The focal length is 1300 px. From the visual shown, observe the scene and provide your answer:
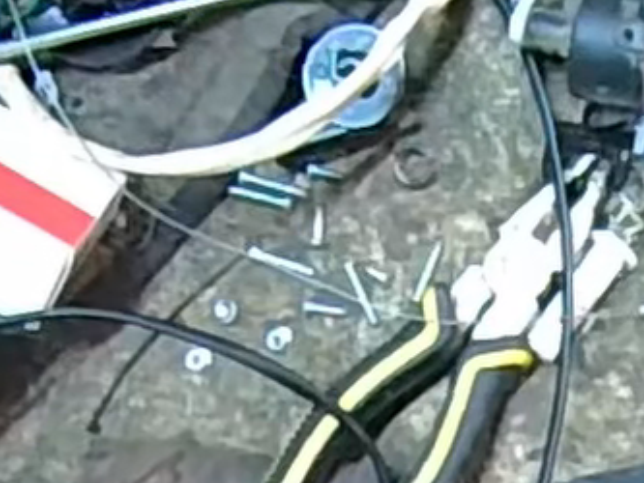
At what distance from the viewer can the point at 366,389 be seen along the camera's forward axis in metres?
0.423

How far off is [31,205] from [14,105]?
0.042m

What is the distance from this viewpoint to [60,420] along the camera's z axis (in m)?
0.481

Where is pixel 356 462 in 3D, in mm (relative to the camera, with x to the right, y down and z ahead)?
(12, 73, 435)

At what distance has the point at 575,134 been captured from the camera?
434 mm

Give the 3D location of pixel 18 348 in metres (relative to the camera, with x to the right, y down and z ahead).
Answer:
(-0.107, 0.038, 0.481)

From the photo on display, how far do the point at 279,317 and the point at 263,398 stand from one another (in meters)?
0.029

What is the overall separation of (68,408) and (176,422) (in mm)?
40

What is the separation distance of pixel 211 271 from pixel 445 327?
0.304 ft

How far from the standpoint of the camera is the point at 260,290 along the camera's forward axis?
46.4 cm

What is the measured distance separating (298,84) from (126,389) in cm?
12.7

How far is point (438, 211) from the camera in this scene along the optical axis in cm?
44.4

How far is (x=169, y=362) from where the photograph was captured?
476 mm

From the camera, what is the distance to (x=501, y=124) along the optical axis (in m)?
0.440

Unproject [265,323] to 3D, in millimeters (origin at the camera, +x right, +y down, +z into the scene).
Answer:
(-19, 29, 463)

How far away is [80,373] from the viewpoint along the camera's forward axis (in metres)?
0.479

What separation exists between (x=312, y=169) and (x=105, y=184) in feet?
0.231

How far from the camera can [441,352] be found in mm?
424
